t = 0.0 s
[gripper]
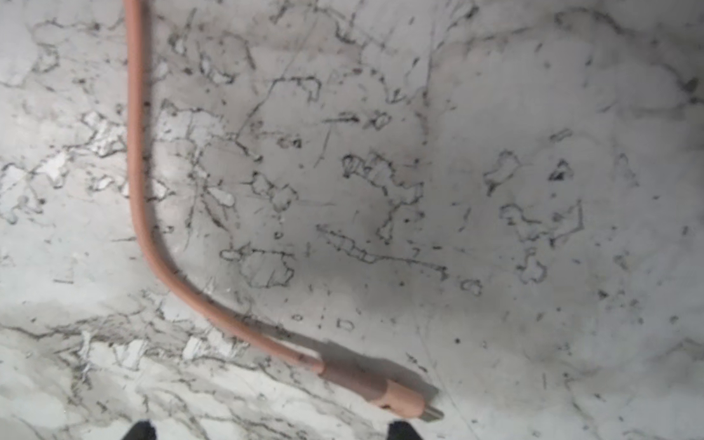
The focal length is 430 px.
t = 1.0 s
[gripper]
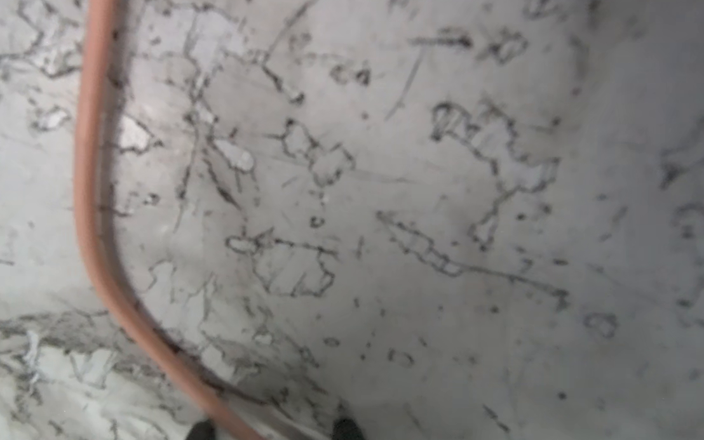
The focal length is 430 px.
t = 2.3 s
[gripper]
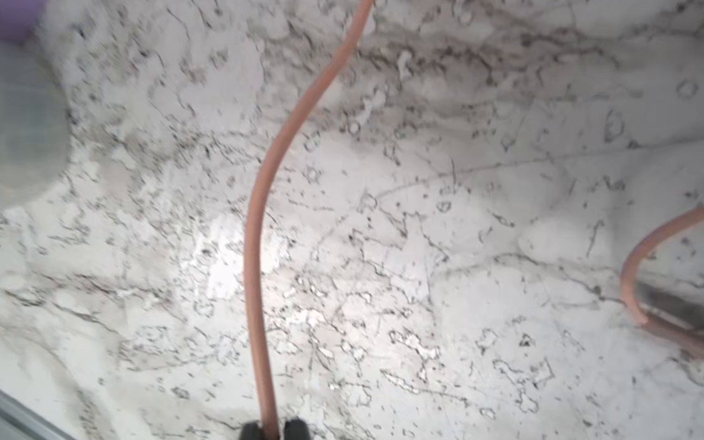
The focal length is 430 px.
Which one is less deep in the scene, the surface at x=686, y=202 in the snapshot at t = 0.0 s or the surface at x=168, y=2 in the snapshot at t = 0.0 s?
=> surface at x=168, y=2 in the snapshot at t = 0.0 s
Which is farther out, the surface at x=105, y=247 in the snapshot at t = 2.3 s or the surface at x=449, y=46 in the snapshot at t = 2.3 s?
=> surface at x=105, y=247 in the snapshot at t = 2.3 s
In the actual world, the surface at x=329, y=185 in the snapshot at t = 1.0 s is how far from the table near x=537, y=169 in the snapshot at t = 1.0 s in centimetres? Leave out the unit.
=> 3.3
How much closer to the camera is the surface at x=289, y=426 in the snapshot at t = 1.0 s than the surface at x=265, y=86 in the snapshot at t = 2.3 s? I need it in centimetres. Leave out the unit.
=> 9.4
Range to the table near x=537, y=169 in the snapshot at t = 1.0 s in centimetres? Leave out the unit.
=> 7.4
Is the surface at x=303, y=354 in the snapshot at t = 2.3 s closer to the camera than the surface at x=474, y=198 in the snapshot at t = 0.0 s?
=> No.
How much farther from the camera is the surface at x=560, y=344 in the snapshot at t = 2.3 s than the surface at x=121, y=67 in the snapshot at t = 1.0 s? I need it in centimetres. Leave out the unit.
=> 13.1
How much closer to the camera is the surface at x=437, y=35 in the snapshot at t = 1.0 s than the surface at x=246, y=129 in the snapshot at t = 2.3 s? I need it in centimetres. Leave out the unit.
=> 13.0
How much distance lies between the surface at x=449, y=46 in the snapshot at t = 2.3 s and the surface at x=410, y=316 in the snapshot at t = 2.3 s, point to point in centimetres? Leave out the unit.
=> 10.7
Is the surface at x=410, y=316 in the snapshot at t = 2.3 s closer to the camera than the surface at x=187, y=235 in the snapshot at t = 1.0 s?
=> No.
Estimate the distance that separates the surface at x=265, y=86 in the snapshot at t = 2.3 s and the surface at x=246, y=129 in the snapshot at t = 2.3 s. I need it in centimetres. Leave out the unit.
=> 2.0
